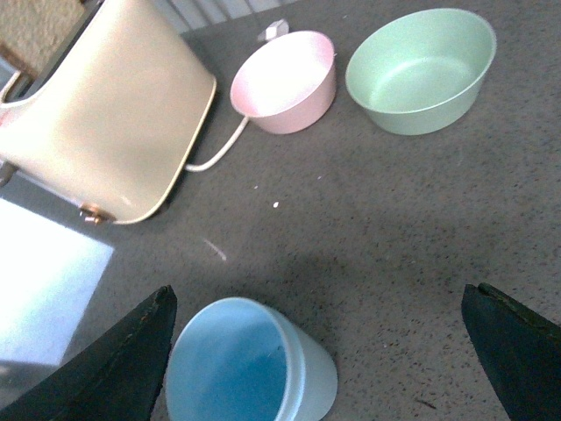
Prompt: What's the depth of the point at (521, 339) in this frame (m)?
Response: I'd estimate 0.079 metres.

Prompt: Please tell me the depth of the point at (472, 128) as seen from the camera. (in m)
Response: Estimated at 0.287 metres.

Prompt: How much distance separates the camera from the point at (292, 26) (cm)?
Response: It's about 46.3 centimetres away.

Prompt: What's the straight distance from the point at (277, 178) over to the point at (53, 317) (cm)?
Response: About 31.7 centimetres apart.

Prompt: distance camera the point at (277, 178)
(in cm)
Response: I'd estimate 35.2 centimetres.

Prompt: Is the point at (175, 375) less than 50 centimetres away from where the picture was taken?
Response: yes

